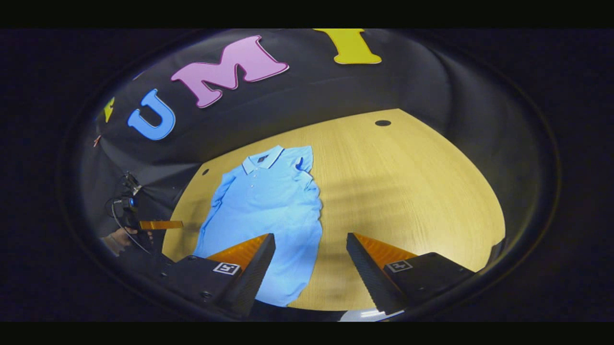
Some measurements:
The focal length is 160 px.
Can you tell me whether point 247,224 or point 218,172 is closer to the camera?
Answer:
That would be point 247,224.
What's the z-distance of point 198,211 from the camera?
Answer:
Somewhere near 48.5 centimetres.
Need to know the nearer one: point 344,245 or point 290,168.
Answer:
Point 344,245, I think.
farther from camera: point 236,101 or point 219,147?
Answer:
Point 219,147 sits farther back.
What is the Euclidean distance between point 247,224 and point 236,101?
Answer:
About 52.5 centimetres.
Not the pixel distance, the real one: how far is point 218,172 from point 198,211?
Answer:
Roughly 24.3 centimetres in a straight line.
